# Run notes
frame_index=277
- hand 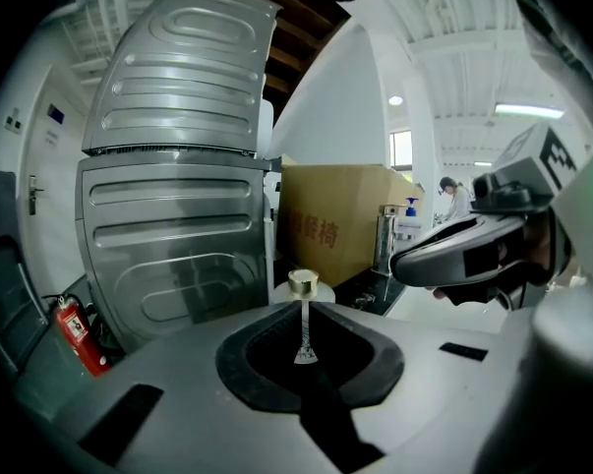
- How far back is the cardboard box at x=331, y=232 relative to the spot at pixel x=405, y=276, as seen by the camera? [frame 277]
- Measured from the camera, the cardboard box at x=331, y=232 sits behind the spot at pixel x=405, y=276 by 384mm.
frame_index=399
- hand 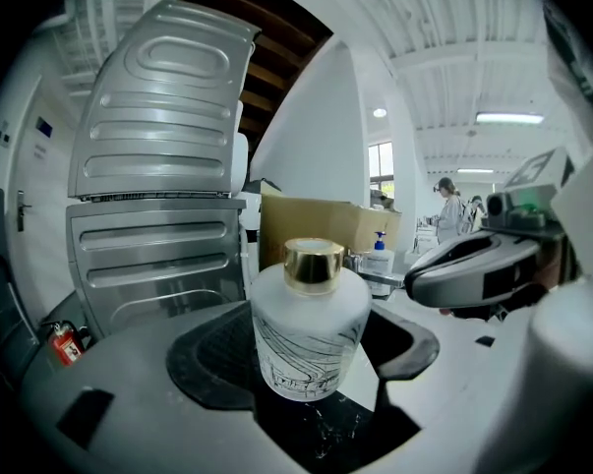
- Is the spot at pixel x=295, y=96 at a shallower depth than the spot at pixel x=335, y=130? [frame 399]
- No
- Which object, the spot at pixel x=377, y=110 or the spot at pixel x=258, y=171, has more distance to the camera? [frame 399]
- When the spot at pixel x=377, y=110 and the spot at pixel x=258, y=171 are compared by camera distance, the farther is the spot at pixel x=377, y=110.
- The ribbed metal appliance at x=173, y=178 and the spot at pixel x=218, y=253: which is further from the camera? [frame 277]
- Between the ribbed metal appliance at x=173, y=178 and the spot at pixel x=218, y=253, the more distant from the lens is the spot at pixel x=218, y=253.
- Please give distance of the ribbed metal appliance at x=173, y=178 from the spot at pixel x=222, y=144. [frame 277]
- The estimated distance from the spot at pixel x=222, y=144 to the ribbed metal appliance at x=173, y=178 is 147mm.
